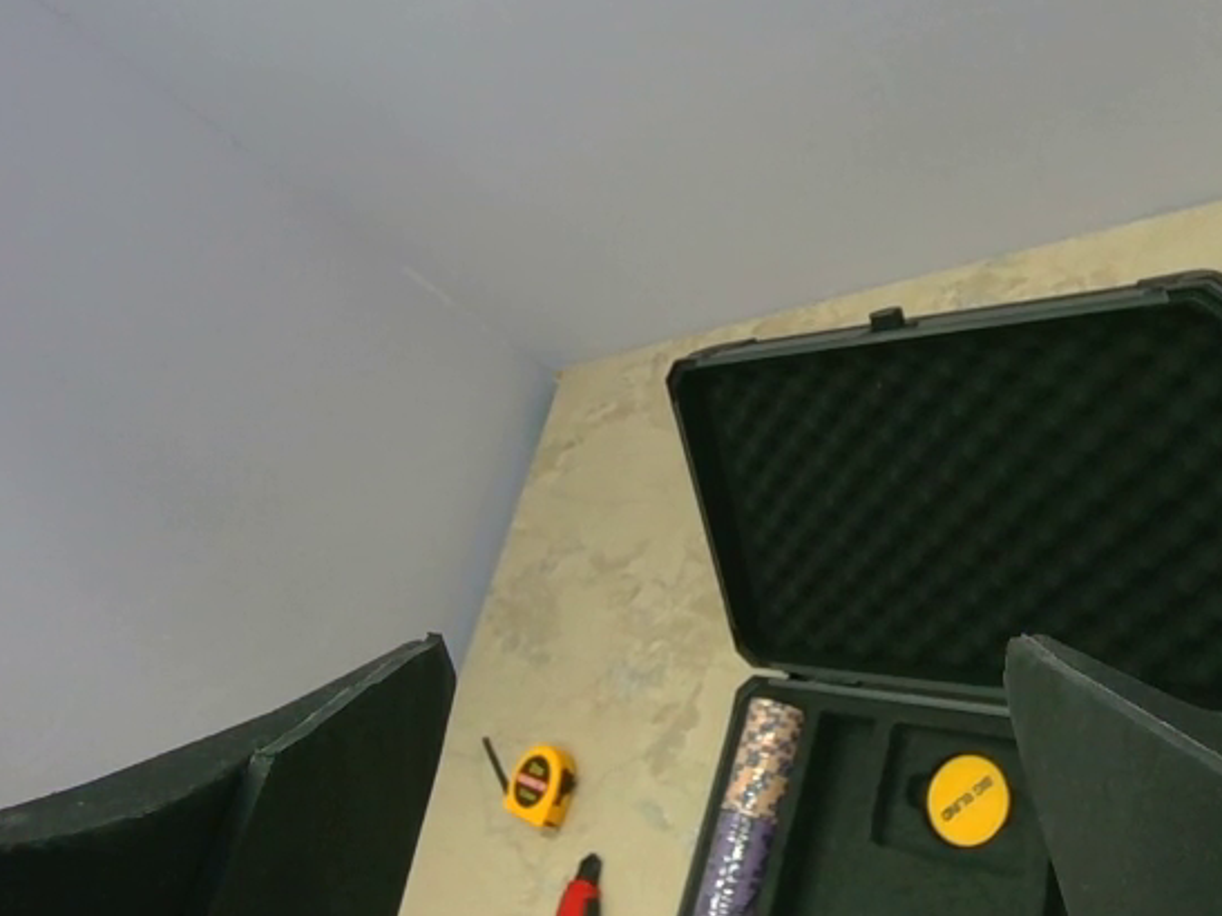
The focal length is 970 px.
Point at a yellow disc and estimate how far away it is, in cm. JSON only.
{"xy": [966, 800], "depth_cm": 53.2}
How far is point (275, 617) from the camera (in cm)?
82.2
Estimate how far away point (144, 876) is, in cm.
6.7
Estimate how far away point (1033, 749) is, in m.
0.13
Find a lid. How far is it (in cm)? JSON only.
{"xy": [986, 476], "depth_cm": 51.7}
